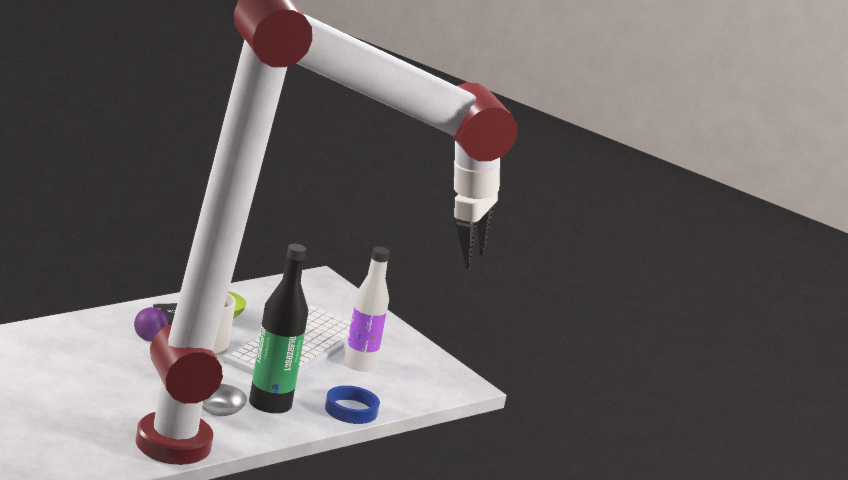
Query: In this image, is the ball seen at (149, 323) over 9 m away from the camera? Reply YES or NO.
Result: NO
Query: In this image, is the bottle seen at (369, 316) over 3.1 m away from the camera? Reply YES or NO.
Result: YES
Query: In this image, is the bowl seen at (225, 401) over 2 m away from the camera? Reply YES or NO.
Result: YES
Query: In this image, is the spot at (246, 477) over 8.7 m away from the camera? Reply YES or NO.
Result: NO
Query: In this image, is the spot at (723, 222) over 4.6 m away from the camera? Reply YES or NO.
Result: YES
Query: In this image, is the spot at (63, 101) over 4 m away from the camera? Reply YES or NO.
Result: YES
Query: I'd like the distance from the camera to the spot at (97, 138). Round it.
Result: 6.7 m
